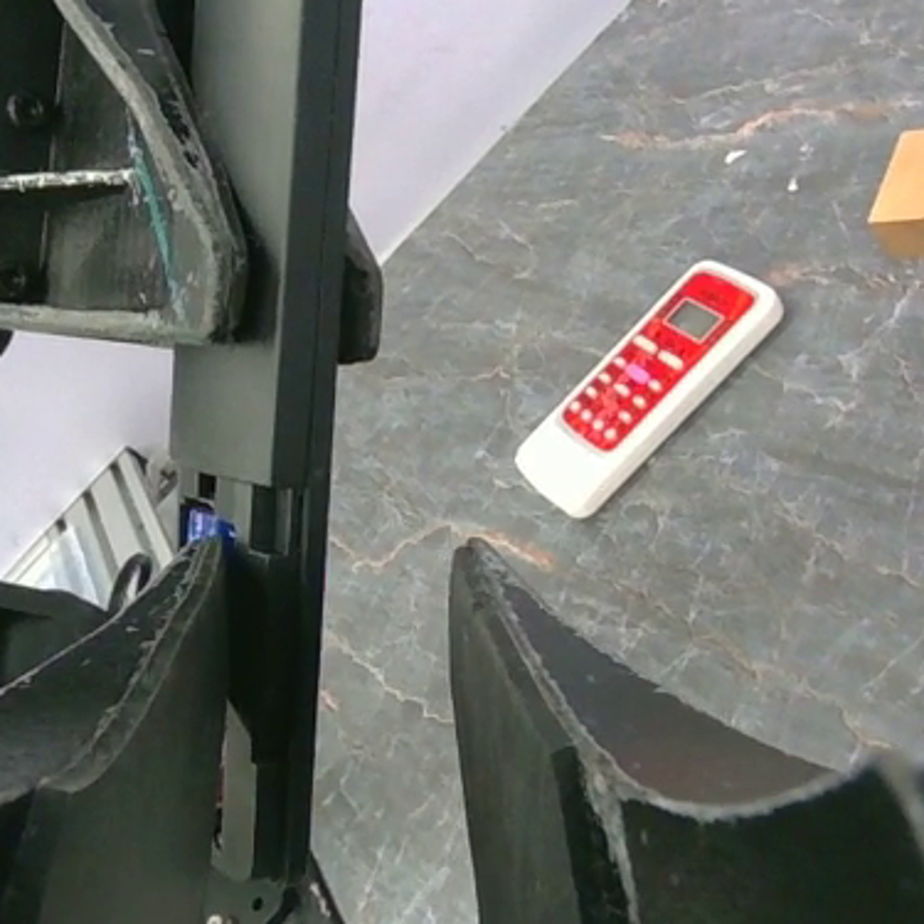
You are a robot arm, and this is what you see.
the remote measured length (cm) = 13
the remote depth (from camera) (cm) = 47
